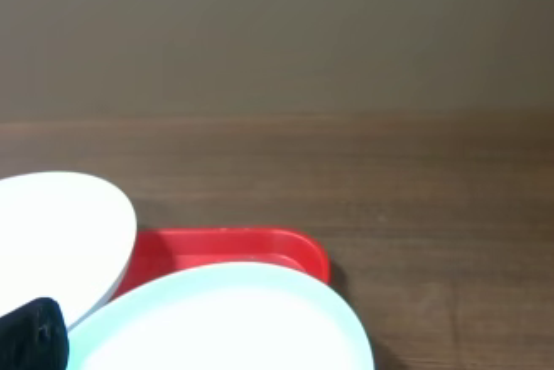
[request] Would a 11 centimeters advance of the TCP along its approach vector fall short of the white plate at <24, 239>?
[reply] yes
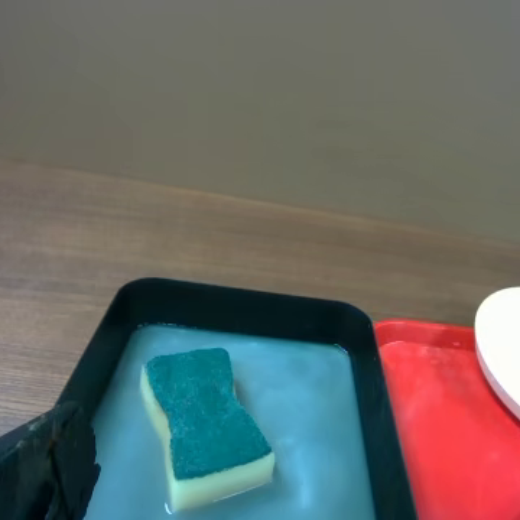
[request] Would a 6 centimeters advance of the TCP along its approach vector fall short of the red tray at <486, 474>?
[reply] yes
